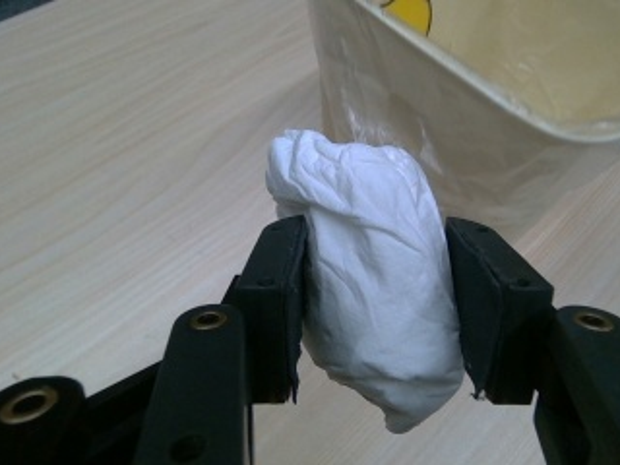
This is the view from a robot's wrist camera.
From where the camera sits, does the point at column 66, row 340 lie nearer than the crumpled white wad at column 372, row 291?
No.
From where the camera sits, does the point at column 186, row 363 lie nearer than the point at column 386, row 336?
Yes.
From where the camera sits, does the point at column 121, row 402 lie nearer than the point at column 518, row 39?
Yes.
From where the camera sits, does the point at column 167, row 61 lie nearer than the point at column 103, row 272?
No.
